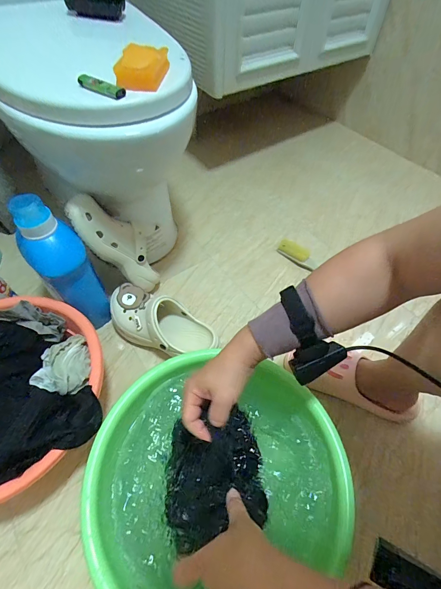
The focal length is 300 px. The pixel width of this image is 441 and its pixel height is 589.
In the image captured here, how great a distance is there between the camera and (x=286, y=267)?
812 millimetres

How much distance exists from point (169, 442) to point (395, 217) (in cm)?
93.6

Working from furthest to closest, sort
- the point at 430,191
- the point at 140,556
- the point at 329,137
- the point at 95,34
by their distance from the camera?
the point at 329,137 → the point at 430,191 → the point at 95,34 → the point at 140,556

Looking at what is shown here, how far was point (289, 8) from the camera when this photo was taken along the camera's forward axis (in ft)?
2.500

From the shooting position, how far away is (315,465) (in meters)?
0.461

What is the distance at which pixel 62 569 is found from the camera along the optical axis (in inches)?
17.75

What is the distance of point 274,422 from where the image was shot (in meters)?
0.494

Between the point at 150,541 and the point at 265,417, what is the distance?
0.233m

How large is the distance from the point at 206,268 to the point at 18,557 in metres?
0.643

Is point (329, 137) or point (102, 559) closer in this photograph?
point (102, 559)

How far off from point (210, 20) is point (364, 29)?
0.603 metres

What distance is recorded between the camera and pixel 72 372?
500mm

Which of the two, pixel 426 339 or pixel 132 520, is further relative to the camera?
pixel 132 520

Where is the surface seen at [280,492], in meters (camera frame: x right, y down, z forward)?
(0.089, 0.293, 0.442)

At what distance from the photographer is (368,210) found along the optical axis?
944 mm

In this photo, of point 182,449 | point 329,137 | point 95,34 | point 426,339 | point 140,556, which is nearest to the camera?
point 426,339

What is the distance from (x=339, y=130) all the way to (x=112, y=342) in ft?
3.561

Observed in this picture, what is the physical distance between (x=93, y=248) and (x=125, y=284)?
0.359 feet

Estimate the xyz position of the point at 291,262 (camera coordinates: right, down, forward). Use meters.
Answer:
(0.193, -0.087, 0.817)

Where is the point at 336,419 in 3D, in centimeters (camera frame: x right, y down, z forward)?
(23.5, 25.2, 60.7)

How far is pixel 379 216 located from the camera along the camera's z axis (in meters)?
0.950

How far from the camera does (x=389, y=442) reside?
580 millimetres

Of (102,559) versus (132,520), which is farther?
(132,520)
